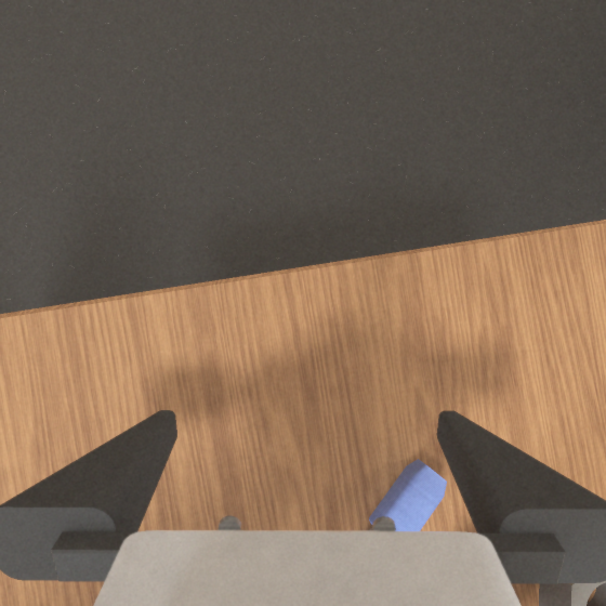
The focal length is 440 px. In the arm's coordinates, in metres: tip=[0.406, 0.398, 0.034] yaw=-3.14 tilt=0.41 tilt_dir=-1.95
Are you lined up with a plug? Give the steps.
Plug: at (411, 498)
Going straight down, the gripper lands at: (291, 402)
Gap right in the picture ≈ 0.051 m
Gap up in the picture ≈ -0.039 m
Picture right, in the arm's axes = (cos(yaw), sin(yaw)) = (cos(-3.14), sin(-3.14)) = (-1.000, -0.002)
Picture up, in the arm's axes = (-sin(yaw), cos(yaw)) = (0.002, -1.000)
Move = gap right * picture right + gap up * picture up = 0.051 * (-1.000, -0.002) + (-0.039) * (0.002, -1.000) = (-0.051, 0.039) m
New position = tip + move = (0.406, 0.398) + (-0.051, 0.039) = (0.355, 0.437) m
Length of the move = sqrt((-0.051)^2 + 0.039^2) = 0.064 m
Lined up (within 0.02 m)? 0.064 >= 0.02, so no
